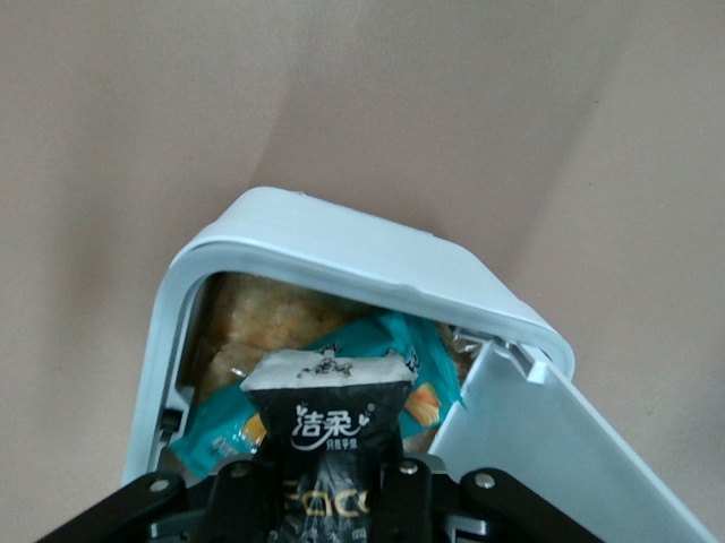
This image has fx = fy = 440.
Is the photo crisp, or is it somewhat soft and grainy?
The photo is somewhat soft and grainy.

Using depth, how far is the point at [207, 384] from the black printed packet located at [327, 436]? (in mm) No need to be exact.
Approx. 81 millimeters.

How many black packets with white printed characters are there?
There is one black packet with white printed characters.

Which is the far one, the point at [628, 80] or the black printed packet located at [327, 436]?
The point at [628, 80].

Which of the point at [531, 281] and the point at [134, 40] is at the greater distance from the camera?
The point at [531, 281].

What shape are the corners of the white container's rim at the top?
Rounded

